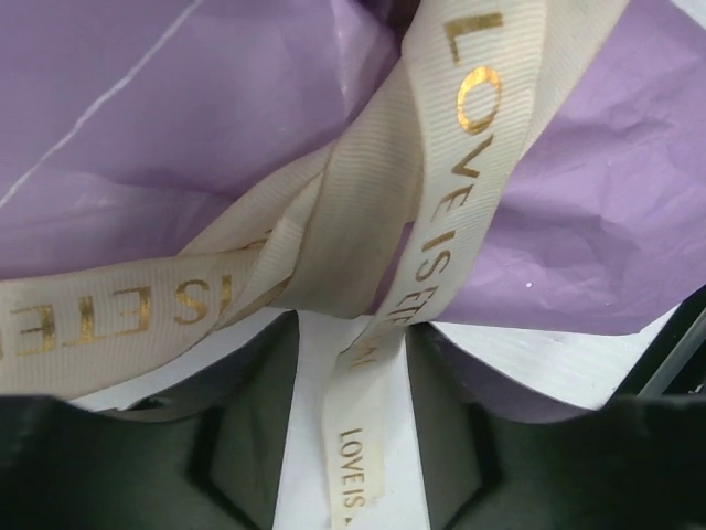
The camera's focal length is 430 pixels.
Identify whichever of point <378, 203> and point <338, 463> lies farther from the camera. Point <338, 463>.
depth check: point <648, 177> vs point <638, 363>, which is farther Point <638, 363>, it's more distant.
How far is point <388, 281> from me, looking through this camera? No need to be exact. The depth is 10 centimetres.
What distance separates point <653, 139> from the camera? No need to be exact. Looks like 10 centimetres.
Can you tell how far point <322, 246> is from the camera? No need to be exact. Looks like 9 centimetres.
